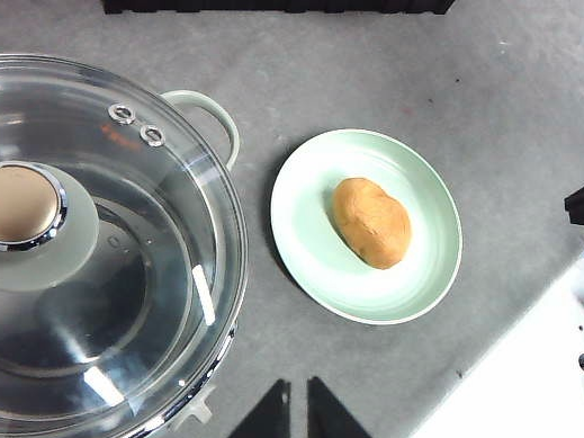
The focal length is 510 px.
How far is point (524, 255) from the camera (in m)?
0.57
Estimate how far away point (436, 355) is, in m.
0.51
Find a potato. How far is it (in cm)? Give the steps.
Location: (373, 220)
Endpoints: (337, 187), (404, 254)
Size in pixels = √((404 - 337)² + (254 - 187)²) = 95 px
Physical size ≈ 9.0 cm
Depth = focal length × physical size / size in pixels = 510 × 9.0 / 95 = 48.3 cm
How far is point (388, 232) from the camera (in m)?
0.48
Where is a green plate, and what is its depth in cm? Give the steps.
Location: (367, 295)
Endpoints: (293, 153), (439, 299)
Size in pixels = √((439 - 293)² + (299 - 153)²) = 206 px
Physical size ≈ 20.2 cm
Depth = focal length × physical size / size in pixels = 510 × 20.2 / 206 = 50.0 cm
